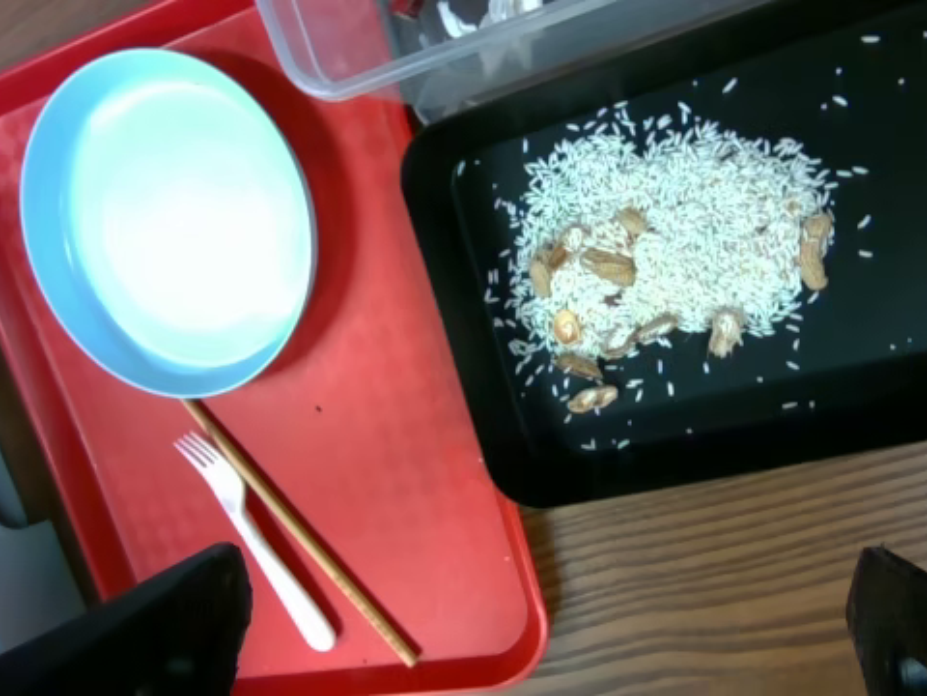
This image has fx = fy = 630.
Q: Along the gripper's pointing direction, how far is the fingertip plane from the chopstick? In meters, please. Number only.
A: 0.239
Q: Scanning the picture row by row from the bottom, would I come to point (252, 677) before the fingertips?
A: yes
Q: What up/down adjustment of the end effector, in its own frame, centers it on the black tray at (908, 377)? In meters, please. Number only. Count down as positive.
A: +0.064
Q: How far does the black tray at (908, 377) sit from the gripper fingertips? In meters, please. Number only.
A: 0.260
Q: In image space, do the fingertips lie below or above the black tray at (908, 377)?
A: below
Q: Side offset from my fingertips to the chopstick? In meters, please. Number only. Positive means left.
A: +0.186
